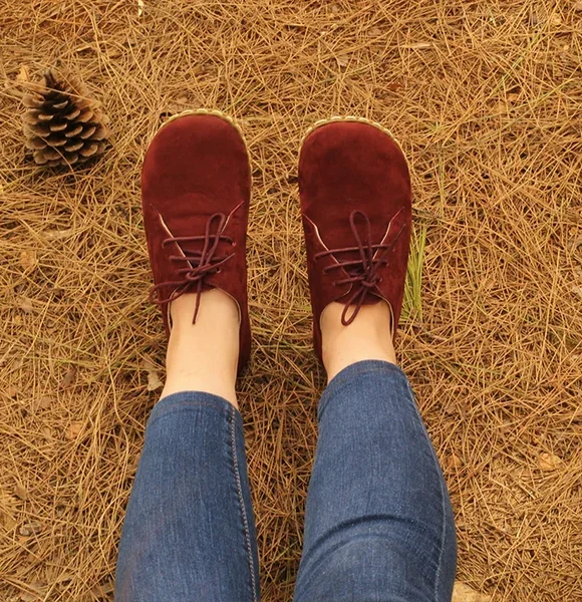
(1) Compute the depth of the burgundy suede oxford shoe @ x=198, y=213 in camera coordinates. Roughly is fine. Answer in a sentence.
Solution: The camera is 802 mm from the burgundy suede oxford shoe @ x=198, y=213.
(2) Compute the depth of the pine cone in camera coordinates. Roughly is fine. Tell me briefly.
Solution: The camera is 833 mm from the pine cone.
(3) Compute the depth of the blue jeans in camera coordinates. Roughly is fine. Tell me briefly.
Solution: The camera is 648 mm from the blue jeans.
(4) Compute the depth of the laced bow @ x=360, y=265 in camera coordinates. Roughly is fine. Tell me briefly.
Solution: The camera is 789 mm from the laced bow @ x=360, y=265.
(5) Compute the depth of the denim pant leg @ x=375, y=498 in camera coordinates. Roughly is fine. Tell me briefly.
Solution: The camera is 642 mm from the denim pant leg @ x=375, y=498.
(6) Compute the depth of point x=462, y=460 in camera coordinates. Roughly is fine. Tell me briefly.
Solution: The camera is 800 mm from point x=462, y=460.
